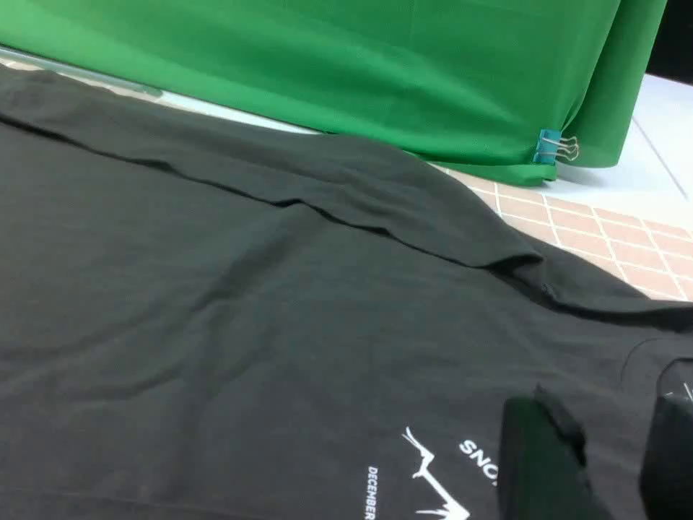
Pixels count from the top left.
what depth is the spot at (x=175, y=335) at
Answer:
About 359 mm from the camera.
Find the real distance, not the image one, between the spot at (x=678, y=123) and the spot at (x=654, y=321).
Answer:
approx 630 mm
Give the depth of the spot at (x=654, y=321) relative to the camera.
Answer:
The camera is 460 mm from the spot at (x=654, y=321).
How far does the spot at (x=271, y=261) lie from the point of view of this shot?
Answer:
I'd say 440 mm.
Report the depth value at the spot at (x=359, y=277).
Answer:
Approximately 444 mm.
